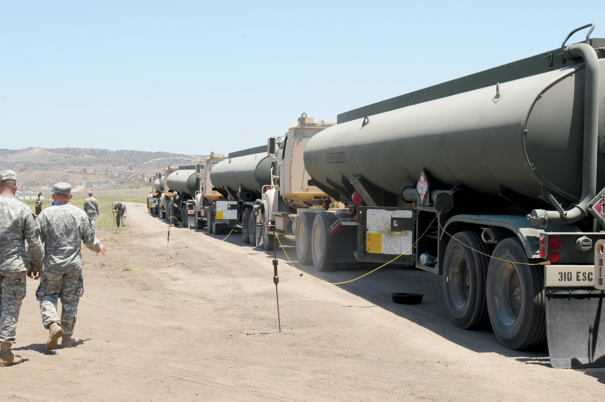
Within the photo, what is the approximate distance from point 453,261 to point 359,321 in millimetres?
1536

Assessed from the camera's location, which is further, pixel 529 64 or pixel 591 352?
pixel 529 64

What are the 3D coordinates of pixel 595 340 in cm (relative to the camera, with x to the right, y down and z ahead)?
(295, 140, 600)

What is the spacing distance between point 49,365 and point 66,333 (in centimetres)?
71

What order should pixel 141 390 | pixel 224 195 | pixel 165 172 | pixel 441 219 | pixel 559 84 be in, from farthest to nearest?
pixel 165 172
pixel 224 195
pixel 441 219
pixel 559 84
pixel 141 390

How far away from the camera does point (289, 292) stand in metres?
10.8

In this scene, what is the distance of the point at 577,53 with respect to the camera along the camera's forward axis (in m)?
6.41

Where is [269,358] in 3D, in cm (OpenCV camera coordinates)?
(-36, 169, 641)

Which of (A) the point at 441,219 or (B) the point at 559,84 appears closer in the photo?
(B) the point at 559,84

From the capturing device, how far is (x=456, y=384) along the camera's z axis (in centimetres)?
548

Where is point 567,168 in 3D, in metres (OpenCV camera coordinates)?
(2.84, -0.35, 6.41)

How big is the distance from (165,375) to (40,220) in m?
2.37

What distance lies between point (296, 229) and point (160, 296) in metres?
5.16

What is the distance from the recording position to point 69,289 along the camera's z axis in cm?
669

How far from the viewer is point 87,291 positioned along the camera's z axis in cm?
1081

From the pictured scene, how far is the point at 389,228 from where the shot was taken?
9.93 m

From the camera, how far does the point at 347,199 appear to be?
1348 cm

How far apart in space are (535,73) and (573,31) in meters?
0.69

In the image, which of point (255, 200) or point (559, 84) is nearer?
point (559, 84)

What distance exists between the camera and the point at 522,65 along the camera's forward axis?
7410 millimetres

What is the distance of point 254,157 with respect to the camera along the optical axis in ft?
70.1

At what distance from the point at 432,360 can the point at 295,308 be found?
3396mm

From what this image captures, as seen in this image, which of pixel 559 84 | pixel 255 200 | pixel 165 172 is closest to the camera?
pixel 559 84
